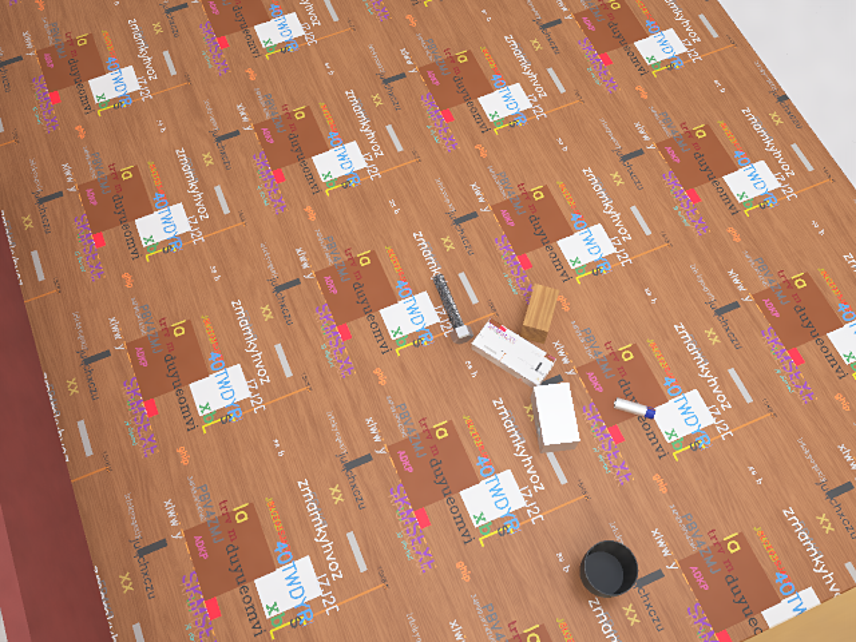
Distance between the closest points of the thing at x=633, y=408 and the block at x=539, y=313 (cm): 12
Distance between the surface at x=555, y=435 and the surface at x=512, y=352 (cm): 12
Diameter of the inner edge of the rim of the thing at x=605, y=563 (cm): 6
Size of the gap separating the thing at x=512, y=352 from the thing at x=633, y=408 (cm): 9
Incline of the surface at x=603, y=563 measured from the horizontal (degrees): 0
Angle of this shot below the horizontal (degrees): 67
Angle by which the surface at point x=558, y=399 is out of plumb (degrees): 90
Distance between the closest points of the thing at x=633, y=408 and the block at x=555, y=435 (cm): 6
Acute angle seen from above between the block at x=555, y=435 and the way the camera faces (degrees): 6
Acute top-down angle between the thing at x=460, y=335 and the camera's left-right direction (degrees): 70
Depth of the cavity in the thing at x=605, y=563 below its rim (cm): 6
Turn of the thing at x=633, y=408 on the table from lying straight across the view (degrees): 18
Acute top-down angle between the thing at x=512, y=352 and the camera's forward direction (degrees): 54
